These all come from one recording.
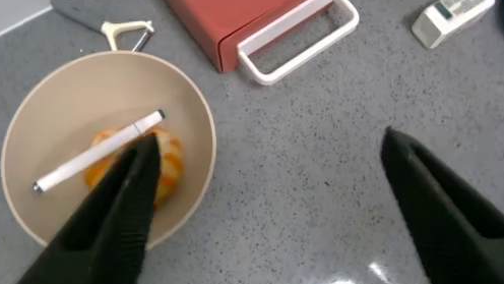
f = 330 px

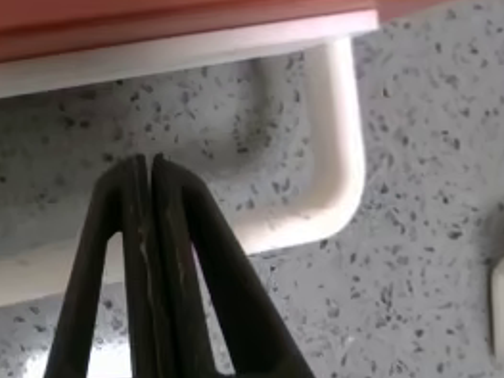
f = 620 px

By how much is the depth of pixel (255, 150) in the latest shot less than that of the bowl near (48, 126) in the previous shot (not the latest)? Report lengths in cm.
13.1 centimeters
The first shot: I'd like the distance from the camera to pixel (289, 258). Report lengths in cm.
Approx. 36.3 centimeters
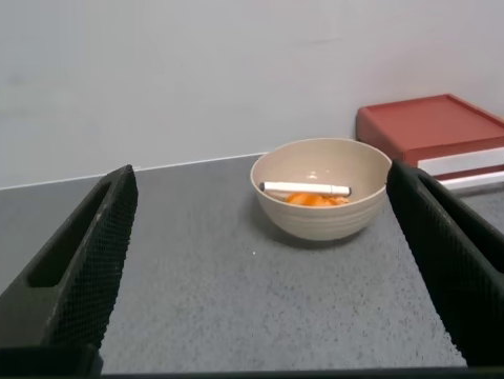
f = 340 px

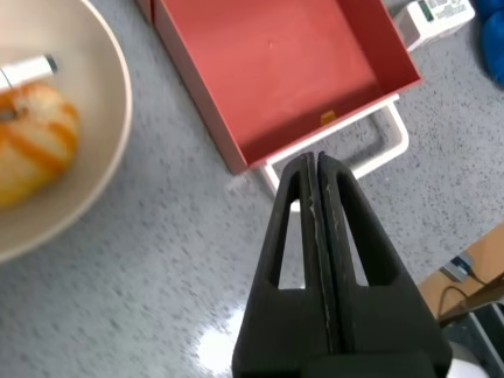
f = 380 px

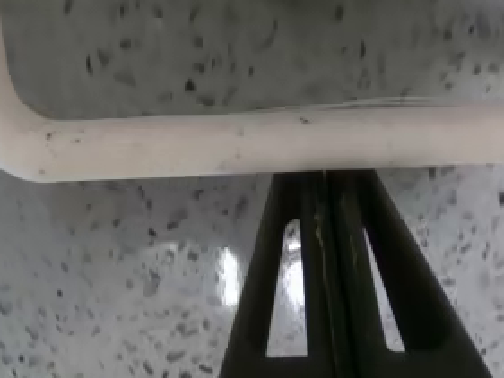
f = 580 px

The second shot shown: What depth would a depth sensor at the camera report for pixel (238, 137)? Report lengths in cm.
Approx. 20.2 centimeters
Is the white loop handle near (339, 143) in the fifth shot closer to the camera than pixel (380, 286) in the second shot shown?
Yes
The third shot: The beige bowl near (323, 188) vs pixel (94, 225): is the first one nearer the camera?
No
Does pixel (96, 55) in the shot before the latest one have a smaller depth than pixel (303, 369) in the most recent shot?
No
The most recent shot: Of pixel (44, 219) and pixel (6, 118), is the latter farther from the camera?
No
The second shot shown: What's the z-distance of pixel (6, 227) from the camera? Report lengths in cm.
Approx. 17.3 centimeters
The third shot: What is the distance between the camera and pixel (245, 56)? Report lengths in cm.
Approx. 66.8 centimeters
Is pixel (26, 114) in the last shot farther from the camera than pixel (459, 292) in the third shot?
Yes
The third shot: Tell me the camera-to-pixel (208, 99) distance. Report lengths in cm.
Approx. 70.8 centimeters
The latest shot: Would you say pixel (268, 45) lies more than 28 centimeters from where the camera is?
No
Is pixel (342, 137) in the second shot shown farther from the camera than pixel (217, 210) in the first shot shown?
No
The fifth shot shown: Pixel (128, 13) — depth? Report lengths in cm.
Approx. 13.4 centimeters
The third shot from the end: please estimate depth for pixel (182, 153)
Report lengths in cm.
Approx. 76.4 centimeters
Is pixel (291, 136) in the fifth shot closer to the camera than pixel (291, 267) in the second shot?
Yes
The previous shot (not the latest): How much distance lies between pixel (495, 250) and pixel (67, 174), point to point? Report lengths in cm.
Approx. 150.8 centimeters
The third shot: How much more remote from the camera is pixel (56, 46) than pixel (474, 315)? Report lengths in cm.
Approx. 56.1 centimeters
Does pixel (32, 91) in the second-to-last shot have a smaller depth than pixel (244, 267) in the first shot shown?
Yes
